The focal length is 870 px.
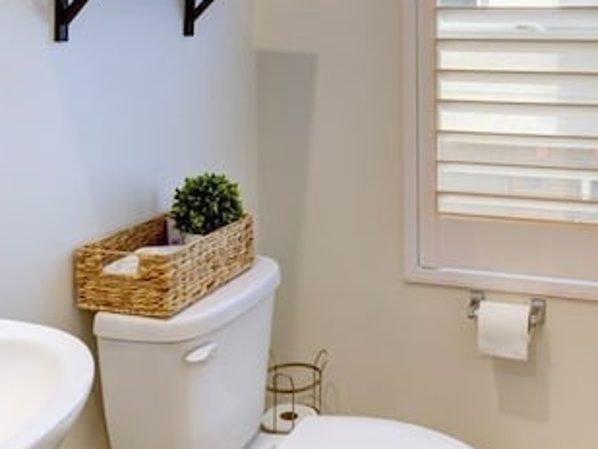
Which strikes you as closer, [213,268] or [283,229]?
[213,268]

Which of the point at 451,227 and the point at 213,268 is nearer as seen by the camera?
the point at 213,268

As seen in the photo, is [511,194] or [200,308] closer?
[200,308]

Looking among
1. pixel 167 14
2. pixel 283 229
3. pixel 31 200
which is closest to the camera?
pixel 31 200

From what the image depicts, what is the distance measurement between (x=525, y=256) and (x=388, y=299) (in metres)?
0.39

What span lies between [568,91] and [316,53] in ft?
2.18

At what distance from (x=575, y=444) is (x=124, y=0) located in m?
1.47

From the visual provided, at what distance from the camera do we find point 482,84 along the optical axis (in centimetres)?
204

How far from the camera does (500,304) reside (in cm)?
207

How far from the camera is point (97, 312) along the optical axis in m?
1.69

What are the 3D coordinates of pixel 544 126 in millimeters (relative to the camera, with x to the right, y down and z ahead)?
(581, -229, 1989)

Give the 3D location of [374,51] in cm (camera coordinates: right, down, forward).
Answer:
(19, -44, 217)

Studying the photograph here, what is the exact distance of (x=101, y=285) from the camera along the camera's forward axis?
5.51 feet

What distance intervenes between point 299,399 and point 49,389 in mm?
1307

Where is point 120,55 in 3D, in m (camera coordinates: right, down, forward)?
(-0.36, -0.34, 1.78)

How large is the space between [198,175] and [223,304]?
1.58ft

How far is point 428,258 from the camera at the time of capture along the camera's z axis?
2.19 meters

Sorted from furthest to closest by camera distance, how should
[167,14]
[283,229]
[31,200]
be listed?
[283,229]
[167,14]
[31,200]

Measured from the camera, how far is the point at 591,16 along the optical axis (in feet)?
6.23

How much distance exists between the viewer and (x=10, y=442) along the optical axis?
966 mm

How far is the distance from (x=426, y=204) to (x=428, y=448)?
63cm

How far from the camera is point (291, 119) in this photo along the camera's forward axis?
90.6 inches

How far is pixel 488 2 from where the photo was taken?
2004mm
